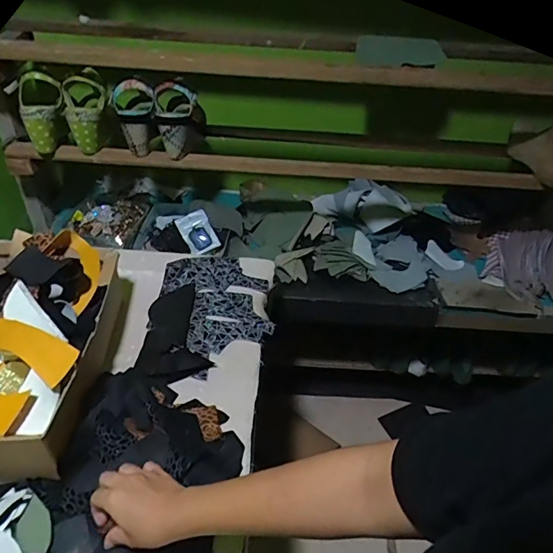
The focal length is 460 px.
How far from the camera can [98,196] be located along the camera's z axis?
1.18 metres

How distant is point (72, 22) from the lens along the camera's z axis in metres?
0.88

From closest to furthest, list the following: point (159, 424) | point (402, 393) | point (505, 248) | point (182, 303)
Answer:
point (159, 424) < point (182, 303) < point (505, 248) < point (402, 393)

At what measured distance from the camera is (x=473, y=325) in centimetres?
100.5

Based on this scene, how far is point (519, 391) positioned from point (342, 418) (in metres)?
0.53

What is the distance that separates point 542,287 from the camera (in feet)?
3.32

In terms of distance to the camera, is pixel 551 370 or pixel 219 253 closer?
pixel 219 253

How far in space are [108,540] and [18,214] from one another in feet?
2.47

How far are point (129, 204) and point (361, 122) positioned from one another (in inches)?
22.83

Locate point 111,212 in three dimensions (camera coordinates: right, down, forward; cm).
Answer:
(-36.4, -14.0, 101.6)

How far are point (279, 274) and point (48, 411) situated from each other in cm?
58.2

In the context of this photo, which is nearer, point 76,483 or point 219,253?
point 76,483

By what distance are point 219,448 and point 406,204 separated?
2.848 ft

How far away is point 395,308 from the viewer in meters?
0.98

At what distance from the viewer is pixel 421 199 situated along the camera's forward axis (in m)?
1.21

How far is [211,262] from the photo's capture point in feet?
2.73

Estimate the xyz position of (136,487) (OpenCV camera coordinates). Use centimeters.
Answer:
(-14.8, 22.2, 48.6)

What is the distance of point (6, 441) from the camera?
48.1 centimetres

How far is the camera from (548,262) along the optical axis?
3.372 feet

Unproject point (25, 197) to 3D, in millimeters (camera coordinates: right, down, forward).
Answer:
(-550, -173, 1011)

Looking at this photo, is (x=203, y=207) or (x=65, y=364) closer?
(x=65, y=364)

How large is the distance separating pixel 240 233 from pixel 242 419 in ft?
1.74

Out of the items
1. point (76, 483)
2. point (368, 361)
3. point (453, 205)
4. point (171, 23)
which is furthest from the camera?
point (368, 361)
